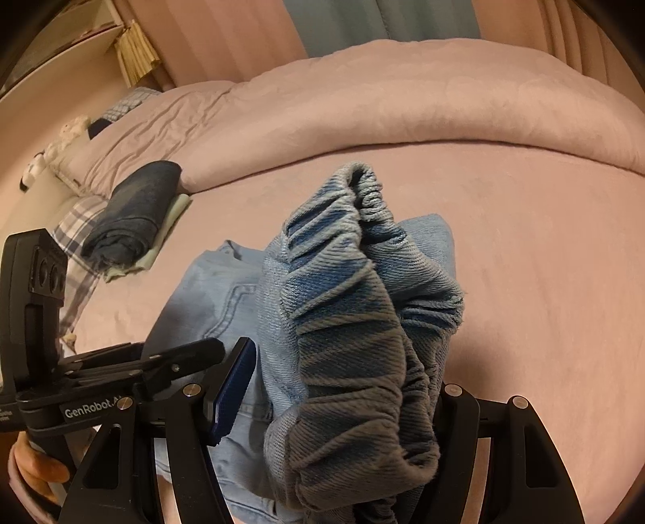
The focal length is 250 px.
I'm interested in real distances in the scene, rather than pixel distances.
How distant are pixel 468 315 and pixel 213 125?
76.8cm

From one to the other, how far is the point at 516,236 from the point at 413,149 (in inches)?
7.06

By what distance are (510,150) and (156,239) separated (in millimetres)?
555

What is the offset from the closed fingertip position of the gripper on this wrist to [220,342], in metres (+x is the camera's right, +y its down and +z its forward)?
(-0.064, 0.005, 0.012)

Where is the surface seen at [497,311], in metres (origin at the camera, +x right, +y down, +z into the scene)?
(0.118, 0.025, 0.136)

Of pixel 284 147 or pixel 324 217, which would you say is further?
pixel 284 147

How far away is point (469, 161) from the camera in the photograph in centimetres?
23.0

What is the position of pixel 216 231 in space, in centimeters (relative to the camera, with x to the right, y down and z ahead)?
(-14.9, -6.1, 32.4)

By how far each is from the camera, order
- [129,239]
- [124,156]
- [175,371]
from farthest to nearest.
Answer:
[124,156]
[129,239]
[175,371]

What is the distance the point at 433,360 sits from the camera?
0.08m

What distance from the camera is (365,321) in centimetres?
6.6

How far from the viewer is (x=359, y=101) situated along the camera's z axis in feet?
0.89

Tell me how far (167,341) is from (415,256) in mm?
174

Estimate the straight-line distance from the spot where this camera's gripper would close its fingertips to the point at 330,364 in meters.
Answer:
0.06

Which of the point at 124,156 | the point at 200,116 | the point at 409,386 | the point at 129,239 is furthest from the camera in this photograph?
the point at 200,116

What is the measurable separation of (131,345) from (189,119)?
0.84 m

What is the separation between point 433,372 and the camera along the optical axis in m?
0.07

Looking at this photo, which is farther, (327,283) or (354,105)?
(354,105)

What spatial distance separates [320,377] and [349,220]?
4.6cm

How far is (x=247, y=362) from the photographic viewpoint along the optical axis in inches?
3.91

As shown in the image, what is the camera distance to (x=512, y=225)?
0.17m

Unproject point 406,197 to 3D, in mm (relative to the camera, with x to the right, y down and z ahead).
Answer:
(85, -78, 232)

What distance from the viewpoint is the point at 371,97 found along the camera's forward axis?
26.5 cm

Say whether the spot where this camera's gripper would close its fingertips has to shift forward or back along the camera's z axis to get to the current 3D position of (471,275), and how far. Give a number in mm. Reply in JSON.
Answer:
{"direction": "forward", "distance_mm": 30}

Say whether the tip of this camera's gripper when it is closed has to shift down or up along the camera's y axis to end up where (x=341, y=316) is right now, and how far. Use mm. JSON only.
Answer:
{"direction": "up", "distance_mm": 25}

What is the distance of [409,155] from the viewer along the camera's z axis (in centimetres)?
27.1
